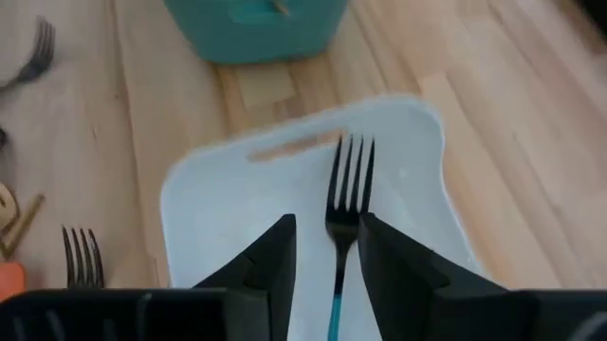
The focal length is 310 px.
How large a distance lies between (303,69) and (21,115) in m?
0.241

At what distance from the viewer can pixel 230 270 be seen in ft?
0.215

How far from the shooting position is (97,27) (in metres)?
0.283

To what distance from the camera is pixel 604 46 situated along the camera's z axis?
0.245 metres

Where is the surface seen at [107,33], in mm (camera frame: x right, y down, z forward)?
(-176, -126, 279)

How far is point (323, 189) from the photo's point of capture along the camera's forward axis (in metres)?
0.219

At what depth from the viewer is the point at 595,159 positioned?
218 millimetres

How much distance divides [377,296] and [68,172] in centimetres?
25.5

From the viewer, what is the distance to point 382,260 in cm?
8.4

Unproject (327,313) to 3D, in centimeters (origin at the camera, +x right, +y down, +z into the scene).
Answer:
(1.7, 9.0, 19.6)

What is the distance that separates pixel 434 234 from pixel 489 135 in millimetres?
90

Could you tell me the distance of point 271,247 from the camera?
0.077 meters

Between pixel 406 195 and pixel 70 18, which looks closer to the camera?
pixel 406 195

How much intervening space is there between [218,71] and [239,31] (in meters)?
0.053

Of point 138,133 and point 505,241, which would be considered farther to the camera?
point 138,133

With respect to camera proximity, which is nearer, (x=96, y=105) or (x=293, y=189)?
(x=293, y=189)

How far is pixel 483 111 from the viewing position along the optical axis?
0.769ft

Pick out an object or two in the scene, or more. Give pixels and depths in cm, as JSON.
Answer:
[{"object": "white bin", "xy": [408, 205], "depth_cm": 21.1}, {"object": "blue-handled fork", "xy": [345, 218], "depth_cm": 18.8}]
